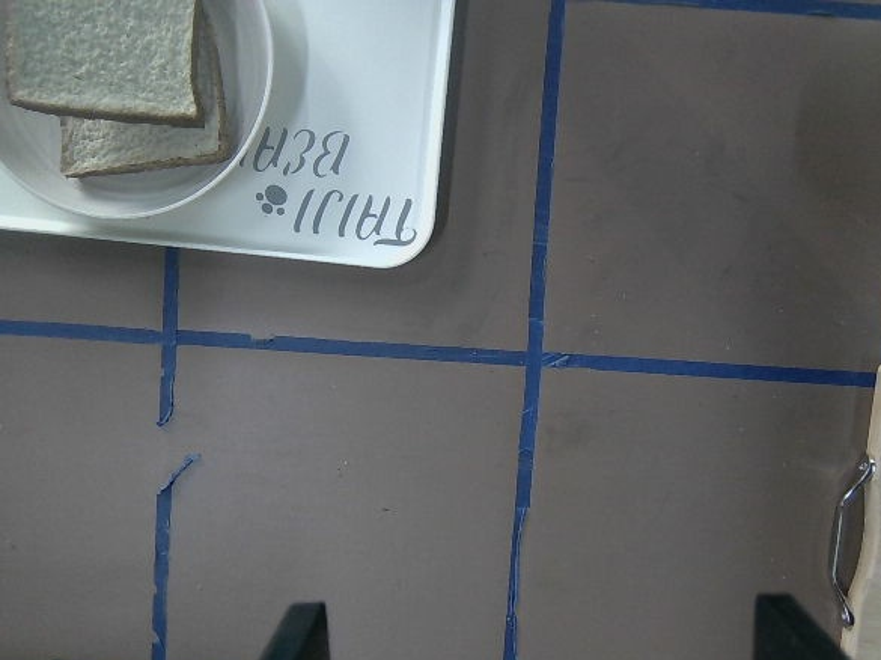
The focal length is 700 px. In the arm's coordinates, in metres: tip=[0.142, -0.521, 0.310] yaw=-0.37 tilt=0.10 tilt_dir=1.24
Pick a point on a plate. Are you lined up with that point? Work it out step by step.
Plate: at (243, 26)
Spot straight below the gripper: (507, 443)
Gap right in the image ≈ -0.165 m
Gap up in the image ≈ 0.276 m
Image right, in the arm's axes = (cos(yaw), sin(yaw)) = (cos(-0.37), sin(-0.37)) = (0.932, -0.362)
Image up, in the arm's axes = (-sin(yaw), cos(yaw)) = (0.362, 0.932)
Move = gap right × image right + gap up × image up = -0.165 × (0.932, -0.362) + 0.276 × (0.362, 0.932) = (-0.054, 0.317) m
New position = tip + move = (0.142, -0.521) + (-0.054, 0.317) = (0.088, -0.204) m
Length of the move = √((-0.054)² + 0.317²) = 0.322 m
Lined up (within 0.02 m)? 0.322 ≥ 0.02, so no
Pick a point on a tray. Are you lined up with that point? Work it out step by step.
Tray: at (336, 181)
Spot straight below the gripper: (507, 443)
Gap right in the image ≈ -0.108 m
Gap up in the image ≈ 0.175 m
Image right, in the arm's axes = (cos(yaw), sin(yaw)) = (cos(-0.37), sin(-0.37)) = (0.932, -0.362)
Image up, in the arm's axes = (-sin(yaw), cos(yaw)) = (0.362, 0.932)
Move = gap right × image right + gap up × image up = -0.108 × (0.932, -0.362) + 0.175 × (0.362, 0.932) = (-0.037, 0.202) m
New position = tip + move = (0.142, -0.521) + (-0.037, 0.202) = (0.105, -0.319) m
Length of the move = √((-0.037)² + 0.202²) = 0.205 m
Lined up (within 0.02 m)? 0.205 ≥ 0.02, so no
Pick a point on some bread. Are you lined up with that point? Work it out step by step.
Bread: at (88, 59)
Spot straight below the gripper: (507, 443)
Gap right in the image ≈ -0.242 m
Gap up in the image ≈ 0.239 m
Image right, in the arm's axes = (cos(yaw), sin(yaw)) = (cos(-0.37), sin(-0.37)) = (0.932, -0.362)
Image up, in the arm's axes = (-sin(yaw), cos(yaw)) = (0.362, 0.932)
Move = gap right × image right + gap up × image up = -0.242 × (0.932, -0.362) + 0.239 × (0.362, 0.932) = (-0.139, 0.310) m
New position = tip + move = (0.142, -0.521) + (-0.139, 0.310) = (0.003, -0.211) m
Length of the move = √((-0.139)² + 0.310²) = 0.340 m
Lined up (within 0.02 m)? 0.340 ≥ 0.02, so no
